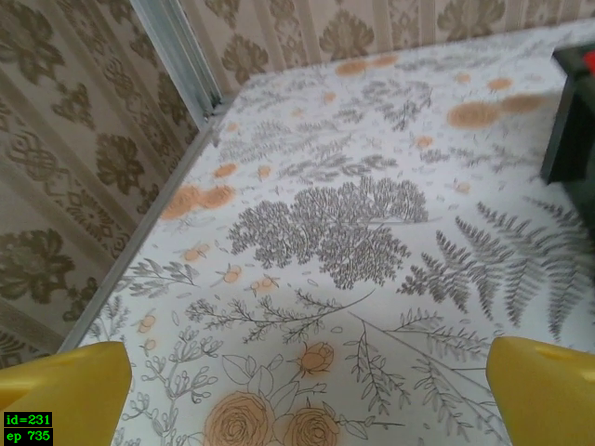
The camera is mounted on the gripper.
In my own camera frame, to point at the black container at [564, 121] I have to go up.
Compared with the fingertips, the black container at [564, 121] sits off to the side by 153mm right.
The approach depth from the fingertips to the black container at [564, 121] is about 148mm.
